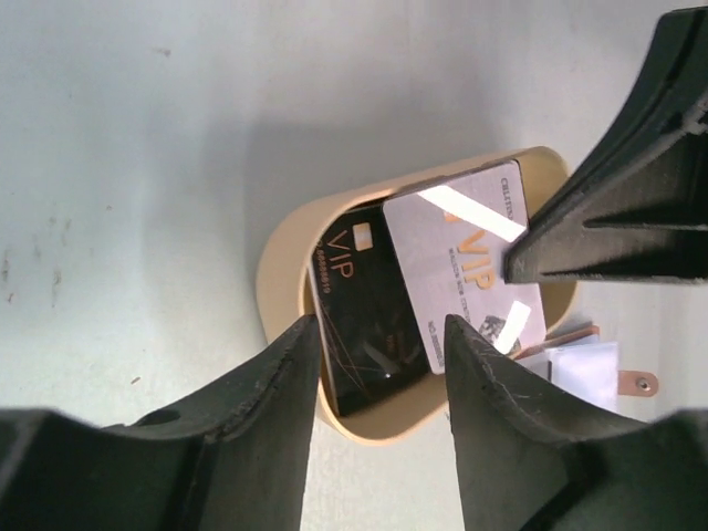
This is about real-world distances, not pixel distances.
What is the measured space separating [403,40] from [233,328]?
162 millimetres

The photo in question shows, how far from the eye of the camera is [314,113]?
0.211 m

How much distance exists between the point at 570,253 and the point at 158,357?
164mm

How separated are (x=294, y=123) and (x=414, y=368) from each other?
12.6cm

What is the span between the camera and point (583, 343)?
0.354m

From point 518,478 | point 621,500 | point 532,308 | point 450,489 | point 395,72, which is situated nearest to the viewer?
point 621,500

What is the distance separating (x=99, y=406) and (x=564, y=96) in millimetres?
333

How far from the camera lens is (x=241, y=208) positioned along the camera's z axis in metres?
0.194

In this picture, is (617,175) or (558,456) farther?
(617,175)

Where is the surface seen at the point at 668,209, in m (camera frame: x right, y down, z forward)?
(0.125, -0.022, 0.179)

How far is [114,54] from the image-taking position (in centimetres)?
16.4

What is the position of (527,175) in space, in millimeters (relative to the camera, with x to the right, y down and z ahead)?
(100, -52, 267)

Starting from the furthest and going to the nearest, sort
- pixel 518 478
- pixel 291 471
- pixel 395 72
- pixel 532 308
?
pixel 395 72 > pixel 532 308 > pixel 291 471 > pixel 518 478

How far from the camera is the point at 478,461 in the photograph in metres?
0.091

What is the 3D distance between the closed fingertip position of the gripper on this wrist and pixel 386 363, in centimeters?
7.4

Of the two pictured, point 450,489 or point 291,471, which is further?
point 450,489

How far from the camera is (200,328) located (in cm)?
18.8

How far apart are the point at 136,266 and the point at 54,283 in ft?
0.081

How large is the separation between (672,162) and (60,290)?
22.1cm

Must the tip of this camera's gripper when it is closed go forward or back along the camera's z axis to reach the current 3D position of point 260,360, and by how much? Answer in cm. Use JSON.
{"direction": "back", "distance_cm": 4.3}

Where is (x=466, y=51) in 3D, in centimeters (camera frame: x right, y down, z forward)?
(6.4, -12.2, 26.6)

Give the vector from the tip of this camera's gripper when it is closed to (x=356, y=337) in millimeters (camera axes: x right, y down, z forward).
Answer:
(-7, 13, 57)

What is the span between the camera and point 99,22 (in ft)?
0.528

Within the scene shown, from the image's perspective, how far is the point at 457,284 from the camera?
19.5cm

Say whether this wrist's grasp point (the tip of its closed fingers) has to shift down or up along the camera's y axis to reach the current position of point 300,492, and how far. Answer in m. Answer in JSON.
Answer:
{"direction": "down", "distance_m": 0.036}

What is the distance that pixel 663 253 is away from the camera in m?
0.187

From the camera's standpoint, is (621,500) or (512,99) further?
(512,99)
